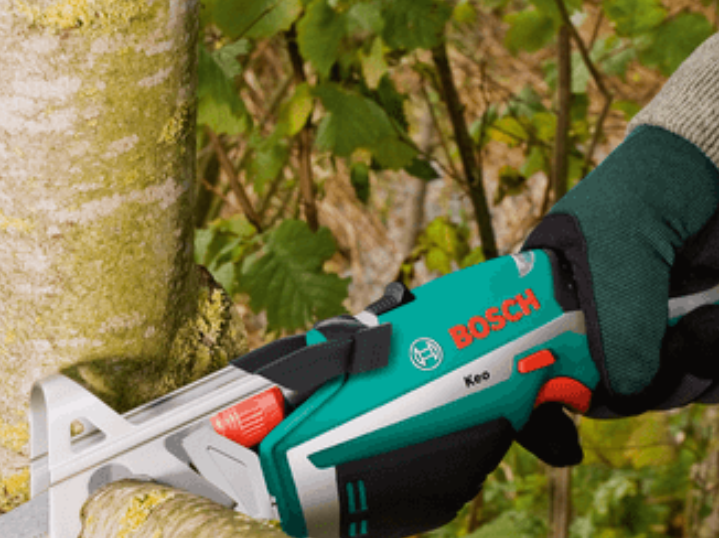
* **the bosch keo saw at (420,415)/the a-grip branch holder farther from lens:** The bosch keo saw
